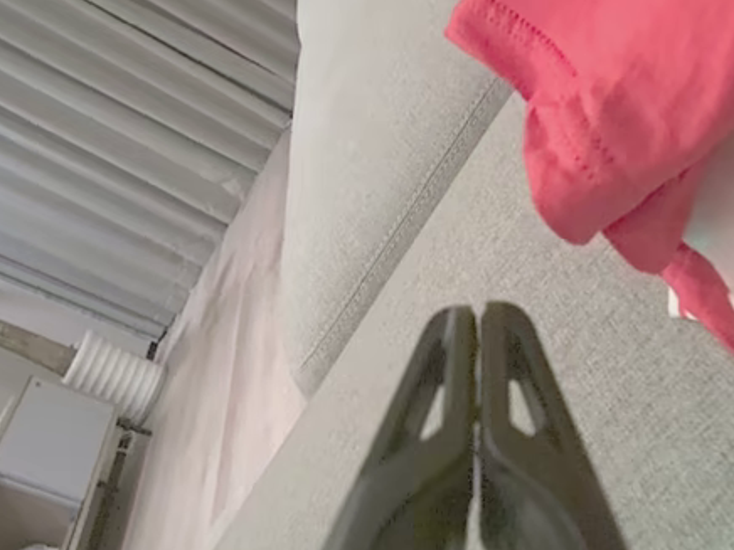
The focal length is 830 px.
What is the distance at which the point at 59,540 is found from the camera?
2.845 meters

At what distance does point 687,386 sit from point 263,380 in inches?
78.67

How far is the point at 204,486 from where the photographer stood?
86.08 inches

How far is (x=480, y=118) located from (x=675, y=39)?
0.421 m

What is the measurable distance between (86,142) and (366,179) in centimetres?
342.8

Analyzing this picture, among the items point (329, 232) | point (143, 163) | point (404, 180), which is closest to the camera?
point (404, 180)

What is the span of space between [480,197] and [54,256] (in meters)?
3.977

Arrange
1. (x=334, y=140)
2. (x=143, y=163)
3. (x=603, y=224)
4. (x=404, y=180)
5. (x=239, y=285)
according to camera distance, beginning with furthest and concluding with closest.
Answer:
(x=143, y=163), (x=239, y=285), (x=334, y=140), (x=404, y=180), (x=603, y=224)

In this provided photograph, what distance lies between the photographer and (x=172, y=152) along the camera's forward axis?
384.1cm

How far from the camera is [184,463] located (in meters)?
2.503

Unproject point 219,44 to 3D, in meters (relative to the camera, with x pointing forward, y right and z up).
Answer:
(3.643, -0.623, 0.990)

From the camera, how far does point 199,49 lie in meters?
3.646

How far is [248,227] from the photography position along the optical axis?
3438 mm

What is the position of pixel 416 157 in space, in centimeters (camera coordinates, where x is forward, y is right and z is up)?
(60.1, 3.6, 8.6)

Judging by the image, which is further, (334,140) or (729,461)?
(334,140)

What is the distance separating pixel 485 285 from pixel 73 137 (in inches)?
149.09

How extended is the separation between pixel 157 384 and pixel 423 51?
3114mm

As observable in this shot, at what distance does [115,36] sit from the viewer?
142.13 inches

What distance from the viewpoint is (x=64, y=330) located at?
401.1 centimetres

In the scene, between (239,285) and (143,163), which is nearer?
(239,285)

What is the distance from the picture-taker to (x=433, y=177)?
58.9 centimetres

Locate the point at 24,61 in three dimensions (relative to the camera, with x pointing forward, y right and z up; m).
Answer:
(3.644, -1.423, 0.898)
